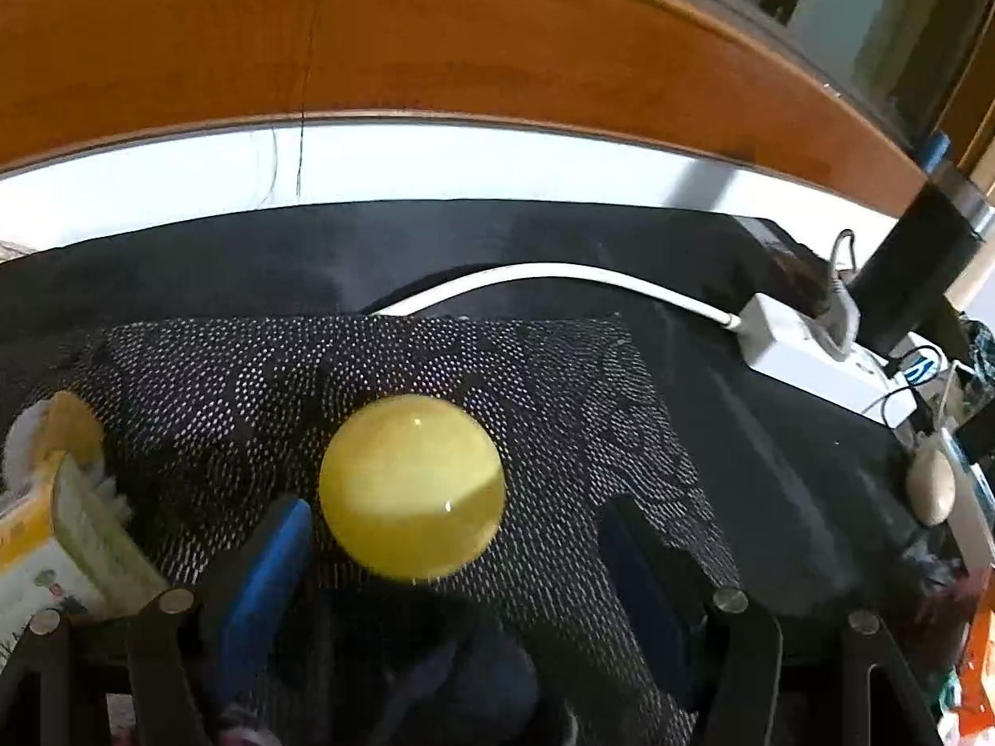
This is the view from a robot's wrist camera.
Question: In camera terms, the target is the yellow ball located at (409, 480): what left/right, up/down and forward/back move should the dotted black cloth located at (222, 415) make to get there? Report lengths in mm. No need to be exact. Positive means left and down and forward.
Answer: [-72, 11, -43]

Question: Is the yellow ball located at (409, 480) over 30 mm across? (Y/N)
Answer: Y

